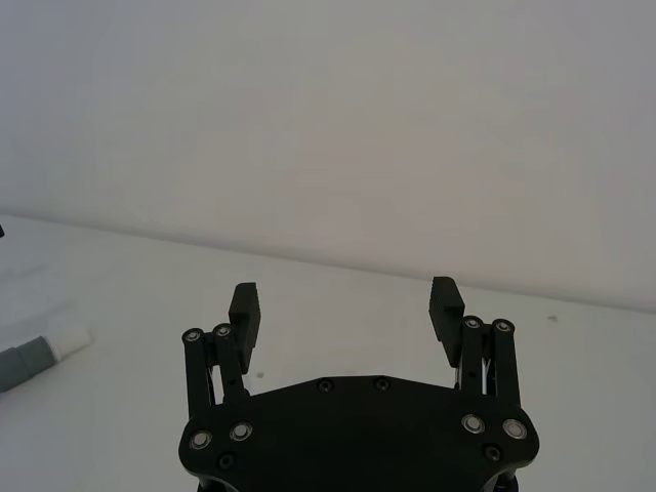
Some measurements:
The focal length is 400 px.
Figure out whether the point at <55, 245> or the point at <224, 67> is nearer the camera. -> The point at <224, 67>.
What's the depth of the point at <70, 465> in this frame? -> 27 centimetres.
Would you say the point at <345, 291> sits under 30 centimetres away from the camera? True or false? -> False.
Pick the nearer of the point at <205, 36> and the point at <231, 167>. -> The point at <205, 36>.
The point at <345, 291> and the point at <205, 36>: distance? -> 32 centimetres.
